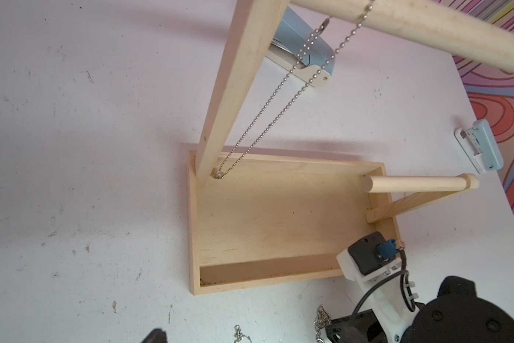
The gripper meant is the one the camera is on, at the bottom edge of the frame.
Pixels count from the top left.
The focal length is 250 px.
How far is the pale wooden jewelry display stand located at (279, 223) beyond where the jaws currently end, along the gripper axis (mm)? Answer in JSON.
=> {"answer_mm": 231}
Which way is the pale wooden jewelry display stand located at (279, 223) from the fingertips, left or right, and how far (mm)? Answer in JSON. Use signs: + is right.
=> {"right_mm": 38}
